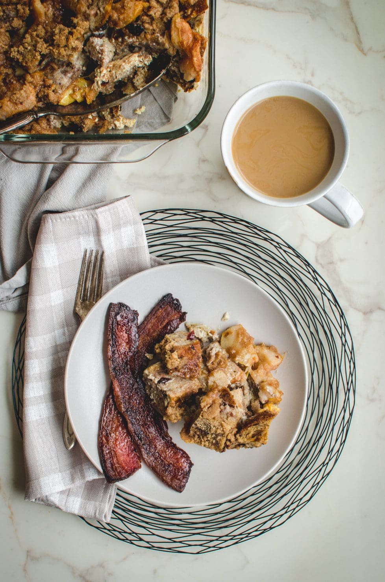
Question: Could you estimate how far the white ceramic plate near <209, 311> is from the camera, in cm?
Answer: 61.0 centimetres

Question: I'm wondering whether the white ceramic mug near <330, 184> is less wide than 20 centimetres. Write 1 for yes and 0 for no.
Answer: 1

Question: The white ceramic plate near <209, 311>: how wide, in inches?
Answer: 8.9 inches

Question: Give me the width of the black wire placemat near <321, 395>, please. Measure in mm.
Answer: 342 millimetres

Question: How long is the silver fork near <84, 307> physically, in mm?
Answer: 187 millimetres

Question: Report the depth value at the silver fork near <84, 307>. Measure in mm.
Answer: 600 millimetres

